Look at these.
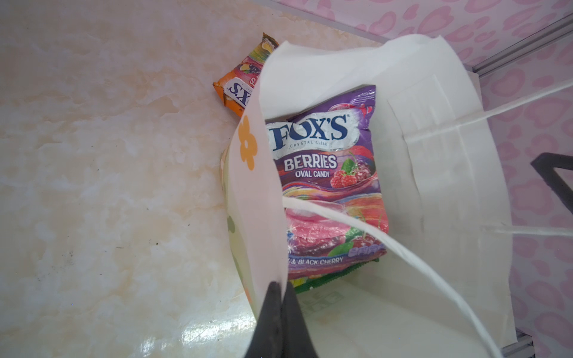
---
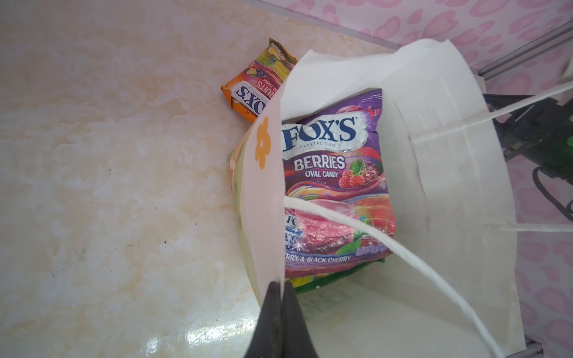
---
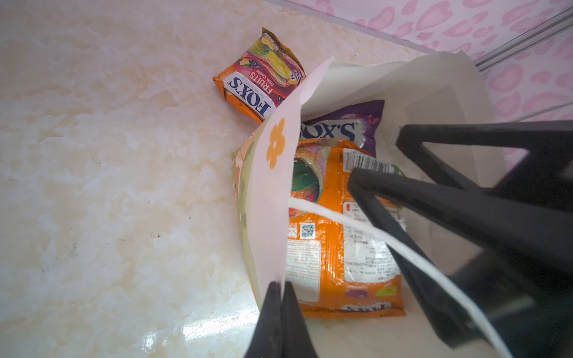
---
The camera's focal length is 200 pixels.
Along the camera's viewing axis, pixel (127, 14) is 0.30 metres out.
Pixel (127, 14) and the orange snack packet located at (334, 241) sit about 0.42 metres from each other.
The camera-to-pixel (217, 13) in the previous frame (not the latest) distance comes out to 0.36 metres.
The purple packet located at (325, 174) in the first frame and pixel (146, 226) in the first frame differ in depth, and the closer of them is the purple packet located at (325, 174) in the first frame.
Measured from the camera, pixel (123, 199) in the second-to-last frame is 0.28 metres away.
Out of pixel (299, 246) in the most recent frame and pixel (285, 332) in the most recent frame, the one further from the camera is pixel (299, 246) in the most recent frame.
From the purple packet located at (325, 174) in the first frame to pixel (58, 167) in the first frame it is 0.33 metres.
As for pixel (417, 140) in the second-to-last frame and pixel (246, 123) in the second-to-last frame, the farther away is pixel (246, 123) in the second-to-last frame.
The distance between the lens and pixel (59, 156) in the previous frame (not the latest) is 0.26 metres.
